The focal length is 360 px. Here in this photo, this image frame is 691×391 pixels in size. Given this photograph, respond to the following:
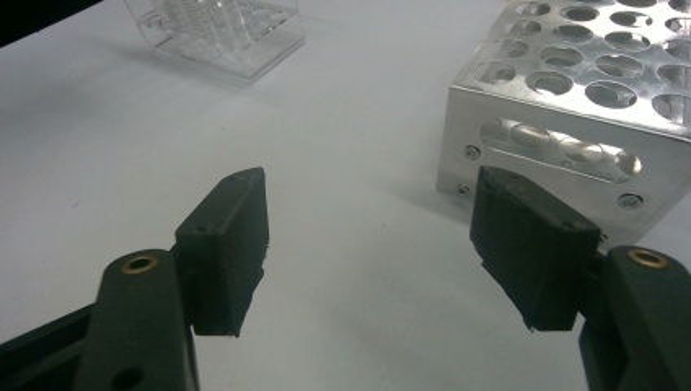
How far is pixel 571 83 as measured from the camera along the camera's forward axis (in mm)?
153

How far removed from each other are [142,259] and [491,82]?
154mm

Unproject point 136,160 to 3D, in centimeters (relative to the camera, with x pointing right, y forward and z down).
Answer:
(-15.8, 26.6, -2.6)

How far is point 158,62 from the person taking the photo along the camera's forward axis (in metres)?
0.362

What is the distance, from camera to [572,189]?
0.165 meters

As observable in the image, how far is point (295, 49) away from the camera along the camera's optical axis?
347 millimetres

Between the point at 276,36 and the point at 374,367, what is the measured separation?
0.317 meters

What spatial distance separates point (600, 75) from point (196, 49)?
1.079 ft

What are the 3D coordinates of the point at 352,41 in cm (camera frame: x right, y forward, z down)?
(0.8, 34.6, -15.0)

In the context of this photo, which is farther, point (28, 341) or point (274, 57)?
point (274, 57)

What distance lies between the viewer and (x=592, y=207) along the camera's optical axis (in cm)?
16.7

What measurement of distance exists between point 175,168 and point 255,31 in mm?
145

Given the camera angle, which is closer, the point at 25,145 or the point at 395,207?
the point at 395,207

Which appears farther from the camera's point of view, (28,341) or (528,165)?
(528,165)

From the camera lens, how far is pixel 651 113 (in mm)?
136

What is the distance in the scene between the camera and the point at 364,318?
0.172 metres

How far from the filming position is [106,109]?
1.032 feet

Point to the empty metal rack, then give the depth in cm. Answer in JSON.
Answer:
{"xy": [589, 90], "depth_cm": 15.0}
